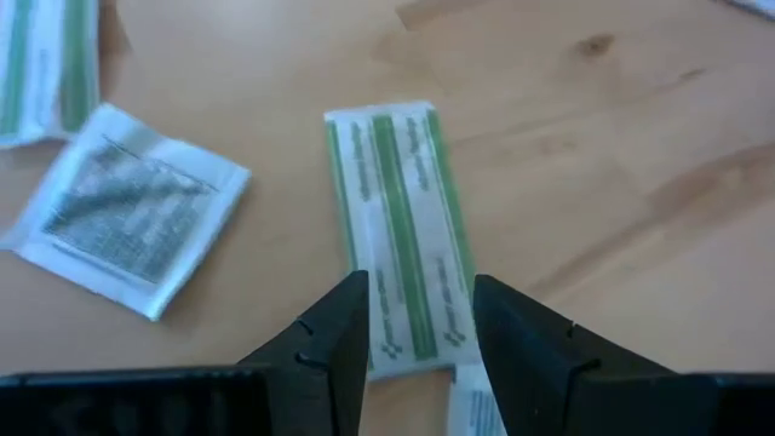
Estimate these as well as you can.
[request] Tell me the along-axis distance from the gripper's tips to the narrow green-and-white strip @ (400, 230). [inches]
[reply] Roughly 1.0 in
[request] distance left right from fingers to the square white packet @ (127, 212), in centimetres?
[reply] 9.4 cm to the left
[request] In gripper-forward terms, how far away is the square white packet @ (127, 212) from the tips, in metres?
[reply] Roughly 0.020 m
